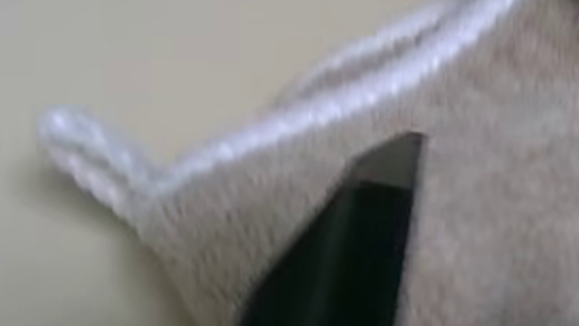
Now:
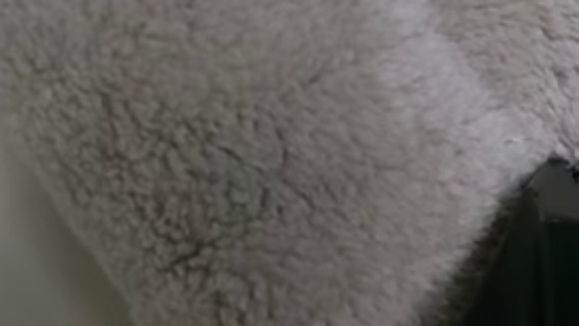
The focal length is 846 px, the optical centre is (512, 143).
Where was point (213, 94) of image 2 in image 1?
hidden
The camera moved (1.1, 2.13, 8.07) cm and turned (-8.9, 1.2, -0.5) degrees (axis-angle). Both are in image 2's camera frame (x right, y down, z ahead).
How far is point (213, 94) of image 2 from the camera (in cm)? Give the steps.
Same point in image 1: hidden, so can't triangulate
Depth ≈ 14.9 cm
